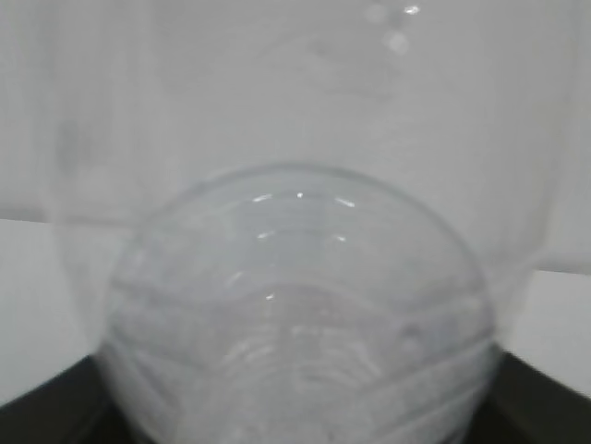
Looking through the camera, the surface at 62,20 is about 310 millimeters away.
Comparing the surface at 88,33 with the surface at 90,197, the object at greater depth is the surface at 90,197.
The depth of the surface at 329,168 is 353 millimeters.
